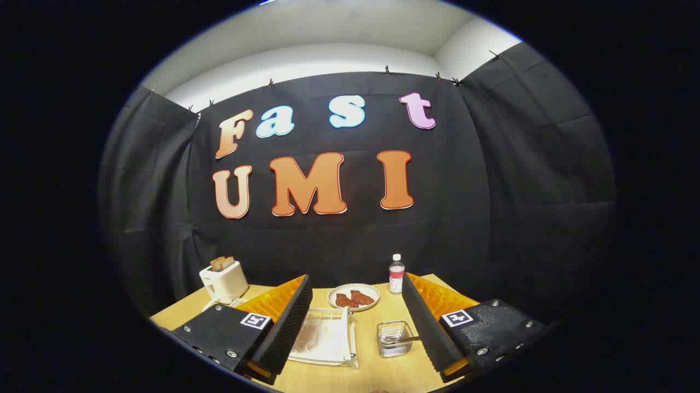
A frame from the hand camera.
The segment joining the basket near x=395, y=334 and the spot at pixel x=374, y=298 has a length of 257 millimeters.
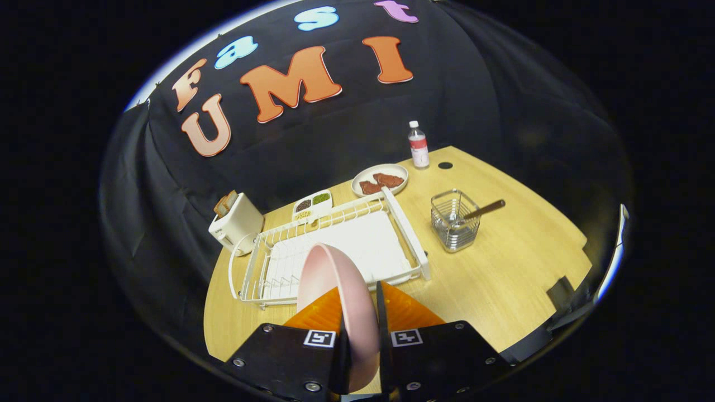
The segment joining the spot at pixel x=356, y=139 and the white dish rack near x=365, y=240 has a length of 476 millimeters.
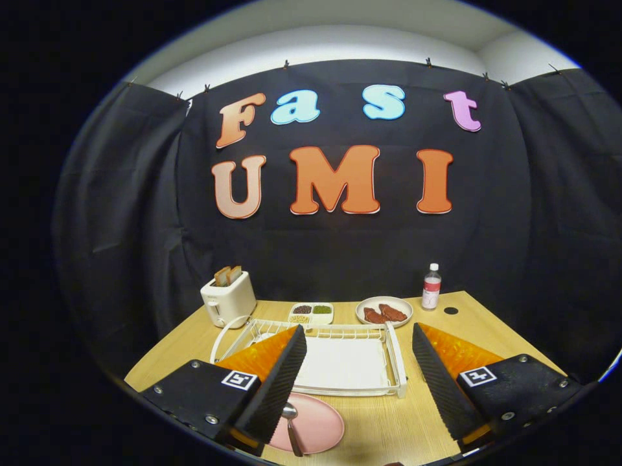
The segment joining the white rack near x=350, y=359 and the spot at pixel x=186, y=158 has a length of 1152 millimeters.
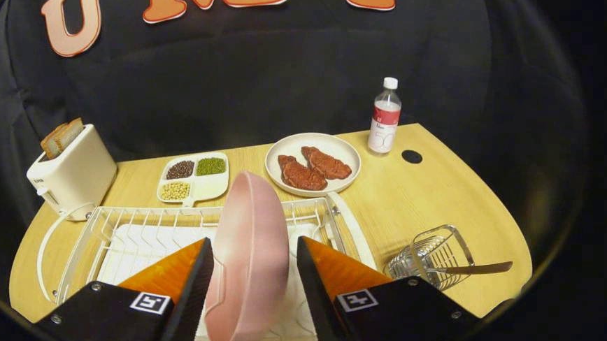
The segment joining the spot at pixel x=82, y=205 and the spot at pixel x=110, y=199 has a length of 81 millimeters.
